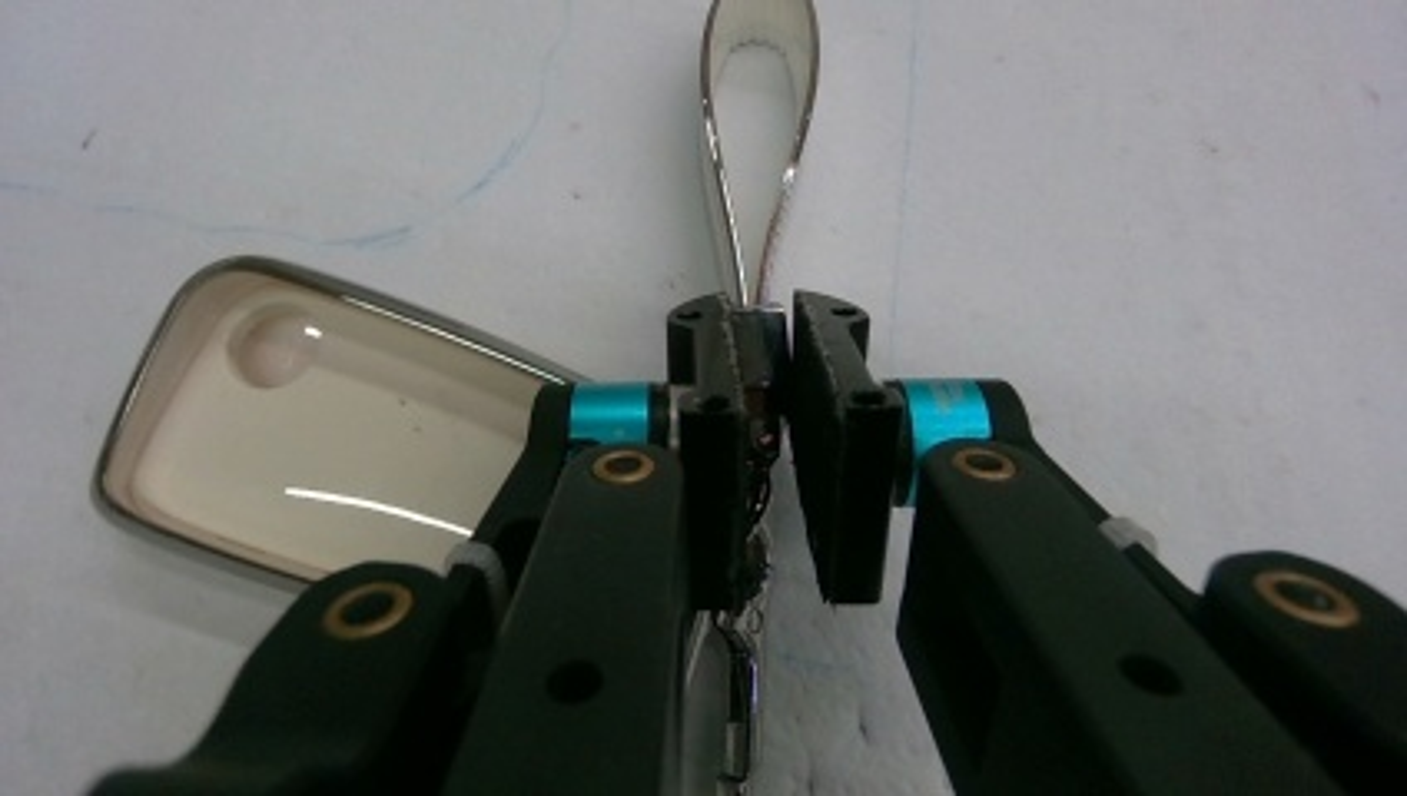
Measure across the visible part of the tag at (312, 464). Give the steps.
True size: about 4.4 cm
Endpoints: (271, 570), (377, 298)
Size in pixels = sqrt((377 - 271)^2 + (570 - 298)^2) = 292 px
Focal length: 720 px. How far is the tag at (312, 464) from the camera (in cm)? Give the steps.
Distance = focal length * true size / size in pixels = 720 * 4.4 / 292 = 10.8 cm
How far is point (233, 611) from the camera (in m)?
0.097
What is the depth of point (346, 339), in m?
0.114
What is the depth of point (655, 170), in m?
0.131
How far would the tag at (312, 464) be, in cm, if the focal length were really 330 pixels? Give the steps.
Distance = focal length * true size / size in pixels = 330 * 4.4 / 292 = 5.0 cm
